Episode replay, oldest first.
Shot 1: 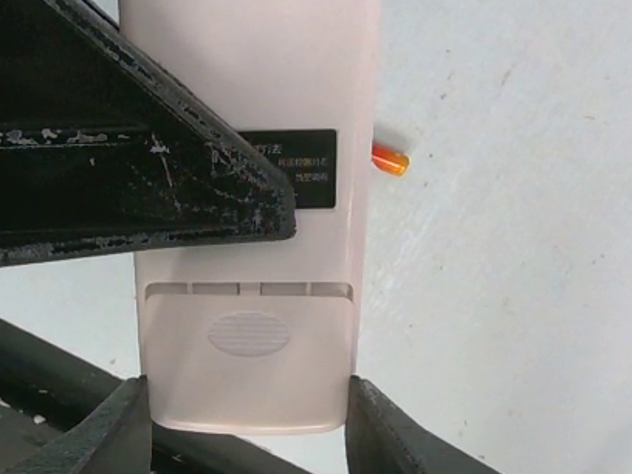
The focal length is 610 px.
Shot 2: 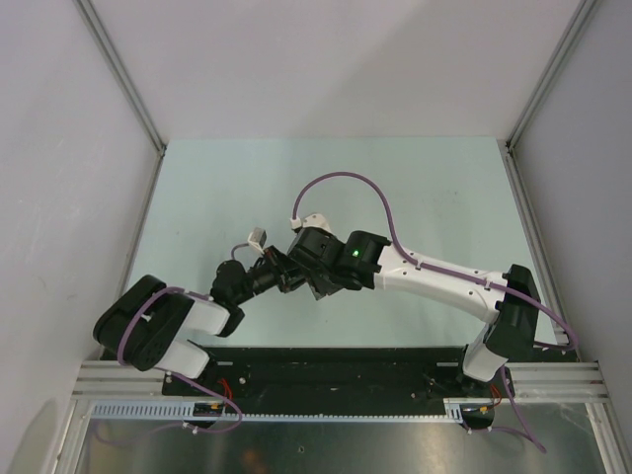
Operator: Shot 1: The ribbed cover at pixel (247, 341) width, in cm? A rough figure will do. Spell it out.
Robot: one centimetre
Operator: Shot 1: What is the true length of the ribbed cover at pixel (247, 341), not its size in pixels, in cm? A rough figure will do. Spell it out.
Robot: two centimetres
